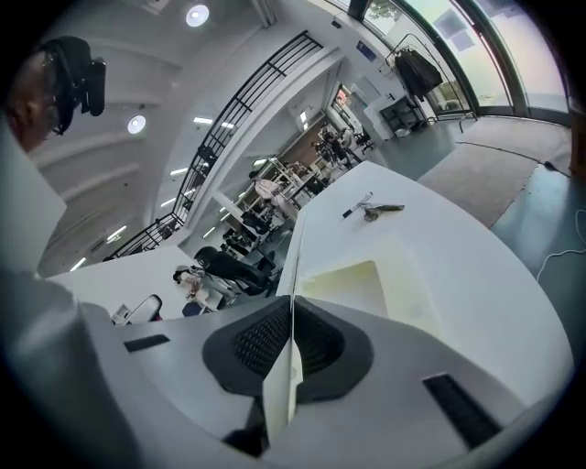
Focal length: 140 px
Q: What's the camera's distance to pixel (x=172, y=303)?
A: About 2.341 m
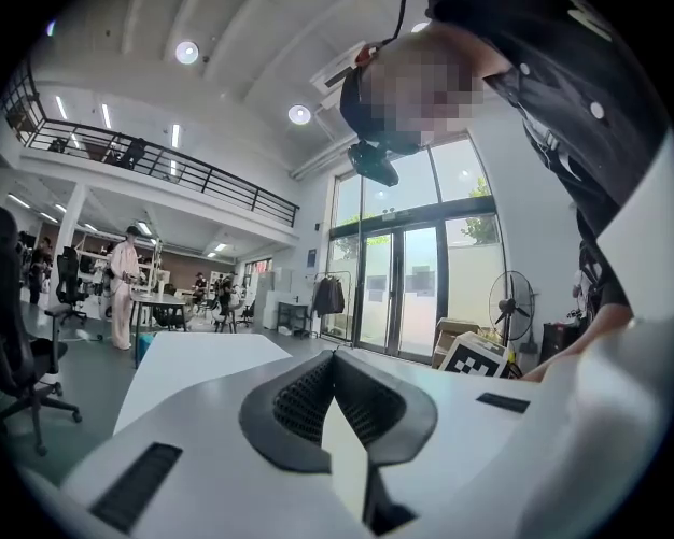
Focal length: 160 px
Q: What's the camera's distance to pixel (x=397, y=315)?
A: About 2.774 m
